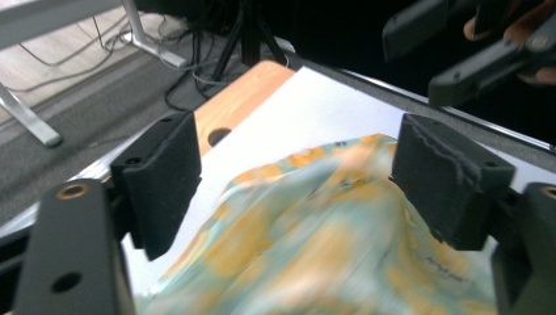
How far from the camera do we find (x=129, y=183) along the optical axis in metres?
0.074

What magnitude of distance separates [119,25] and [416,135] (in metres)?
2.215

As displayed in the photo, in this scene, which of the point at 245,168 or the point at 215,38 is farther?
the point at 215,38

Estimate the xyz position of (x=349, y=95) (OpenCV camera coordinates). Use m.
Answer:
(0.139, -0.122, 0.555)

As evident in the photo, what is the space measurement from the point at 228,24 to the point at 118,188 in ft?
6.228

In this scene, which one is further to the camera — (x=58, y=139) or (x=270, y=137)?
(x=58, y=139)

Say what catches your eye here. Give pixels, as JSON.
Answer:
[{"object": "cloth", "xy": [340, 242]}]

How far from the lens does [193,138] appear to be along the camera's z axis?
10.4 centimetres

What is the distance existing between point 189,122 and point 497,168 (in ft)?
0.305

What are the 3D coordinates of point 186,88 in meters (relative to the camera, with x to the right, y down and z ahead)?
(-0.486, -0.368, 1.515)

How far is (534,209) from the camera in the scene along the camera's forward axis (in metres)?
0.062

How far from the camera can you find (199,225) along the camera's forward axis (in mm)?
365

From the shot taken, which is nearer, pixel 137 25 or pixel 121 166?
pixel 121 166

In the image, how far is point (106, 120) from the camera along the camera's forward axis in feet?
4.371

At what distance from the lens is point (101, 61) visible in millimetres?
1614

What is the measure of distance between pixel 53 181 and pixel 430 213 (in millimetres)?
1384

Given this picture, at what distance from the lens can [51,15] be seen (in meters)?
1.233

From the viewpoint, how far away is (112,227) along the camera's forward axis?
0.197 feet
